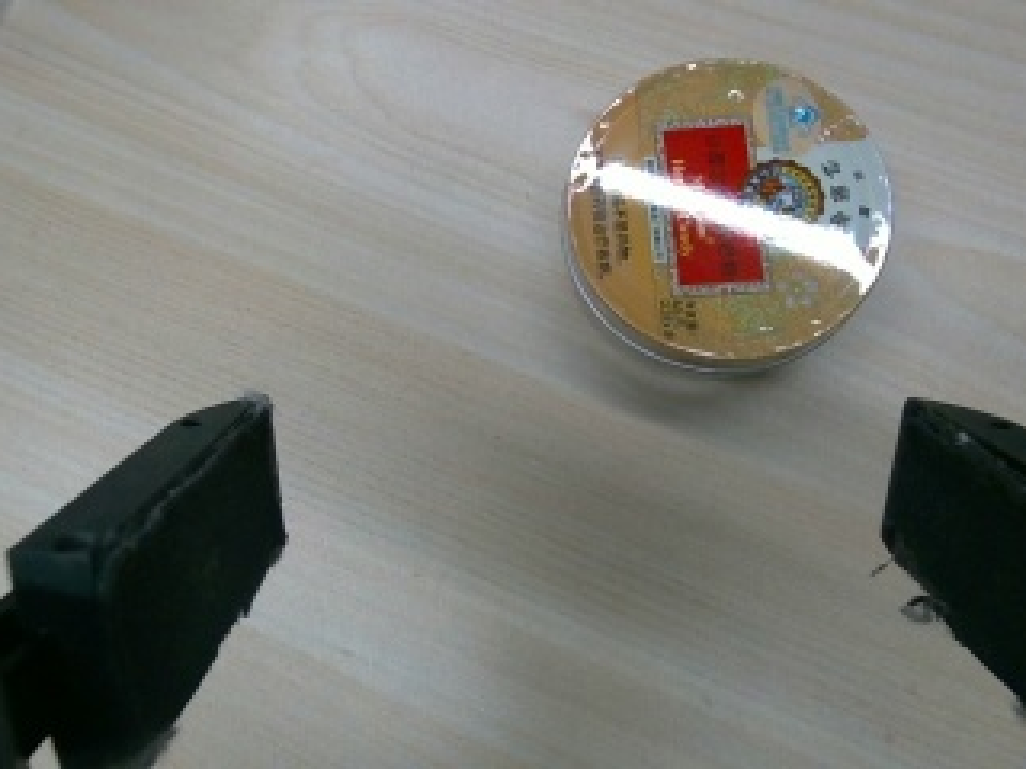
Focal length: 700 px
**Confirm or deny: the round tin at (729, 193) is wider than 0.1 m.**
no

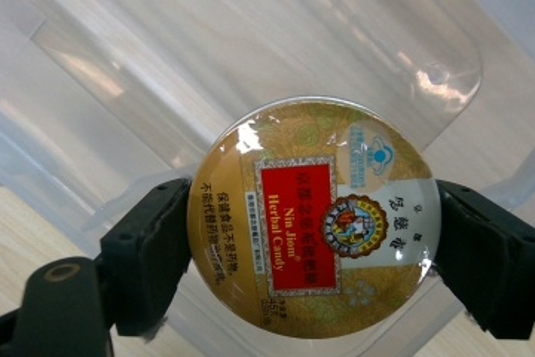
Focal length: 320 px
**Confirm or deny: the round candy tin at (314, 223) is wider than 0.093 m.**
no

